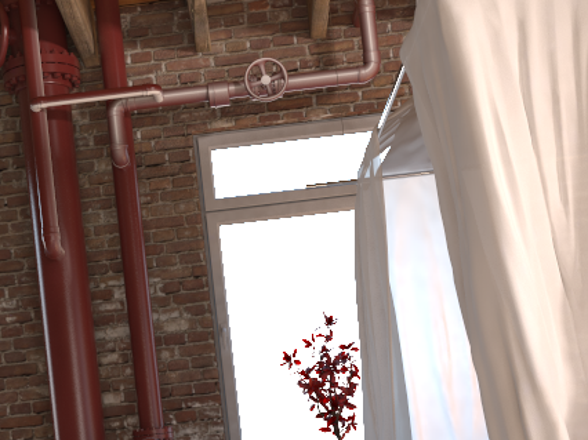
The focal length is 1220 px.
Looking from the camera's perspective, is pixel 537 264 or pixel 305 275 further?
pixel 305 275

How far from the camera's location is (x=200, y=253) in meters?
6.26

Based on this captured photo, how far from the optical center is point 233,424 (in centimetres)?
618

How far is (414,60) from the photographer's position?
3.26m

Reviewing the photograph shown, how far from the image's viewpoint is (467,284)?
2.89 m

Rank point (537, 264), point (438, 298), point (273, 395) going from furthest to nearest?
1. point (273, 395)
2. point (438, 298)
3. point (537, 264)

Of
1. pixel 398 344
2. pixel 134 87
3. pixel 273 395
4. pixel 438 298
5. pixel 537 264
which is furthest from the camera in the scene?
pixel 273 395

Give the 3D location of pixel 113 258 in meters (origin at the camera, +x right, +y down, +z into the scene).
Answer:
(-0.92, 0.20, 6.24)

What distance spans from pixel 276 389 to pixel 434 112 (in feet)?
11.2

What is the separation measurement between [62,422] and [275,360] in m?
1.15

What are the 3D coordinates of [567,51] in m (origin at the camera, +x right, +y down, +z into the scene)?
(0.60, -0.37, 2.82)

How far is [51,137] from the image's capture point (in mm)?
6023

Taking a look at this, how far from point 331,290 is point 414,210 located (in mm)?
1415

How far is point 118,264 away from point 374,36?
1.69m

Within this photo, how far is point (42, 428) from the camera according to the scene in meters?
6.08

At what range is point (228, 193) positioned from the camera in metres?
6.40

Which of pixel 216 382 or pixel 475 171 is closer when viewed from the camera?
pixel 475 171

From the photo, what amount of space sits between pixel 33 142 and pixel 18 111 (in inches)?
22.1

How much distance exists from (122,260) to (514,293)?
142 inches

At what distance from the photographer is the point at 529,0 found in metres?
2.81

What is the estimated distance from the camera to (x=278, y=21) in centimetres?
646

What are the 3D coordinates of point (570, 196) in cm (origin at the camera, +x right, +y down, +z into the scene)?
(62, -5, 279)

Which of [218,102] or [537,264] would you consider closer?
[537,264]
